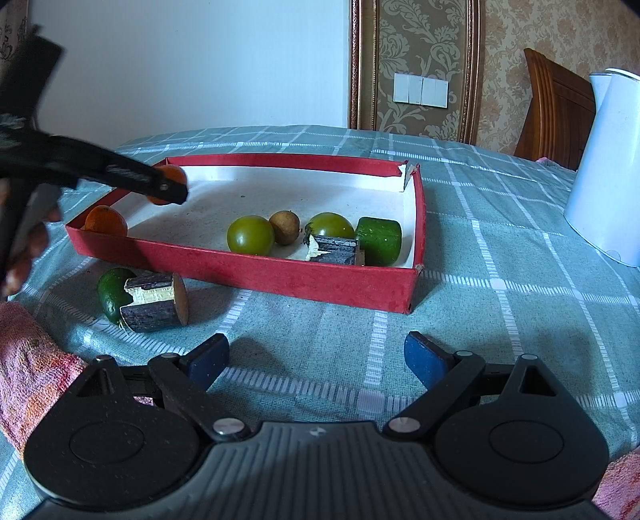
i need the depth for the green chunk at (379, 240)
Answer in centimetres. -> 19.6 cm
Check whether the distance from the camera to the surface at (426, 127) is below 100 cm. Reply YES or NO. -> YES
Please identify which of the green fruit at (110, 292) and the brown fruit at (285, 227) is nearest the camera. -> the green fruit
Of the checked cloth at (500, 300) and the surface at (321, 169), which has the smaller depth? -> the checked cloth at (500, 300)
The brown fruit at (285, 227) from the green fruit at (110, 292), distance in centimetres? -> 13.5 cm
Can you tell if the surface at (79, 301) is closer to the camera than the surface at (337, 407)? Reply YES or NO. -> NO
